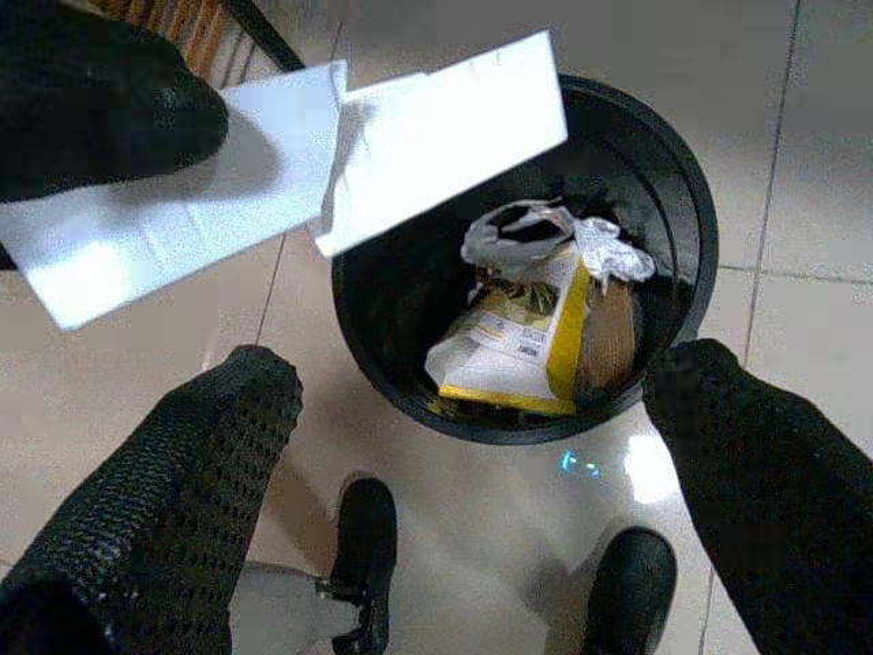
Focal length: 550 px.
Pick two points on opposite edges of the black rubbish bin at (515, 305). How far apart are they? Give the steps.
True size: about 24.6 cm
Opposite edges: (395, 403), (696, 161)
Size in pixels = sqrt((696 - 395)^2 + (403 - 161)^2) = 386 px
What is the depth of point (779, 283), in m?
0.548
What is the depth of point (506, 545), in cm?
57.9
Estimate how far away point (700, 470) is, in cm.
8.3
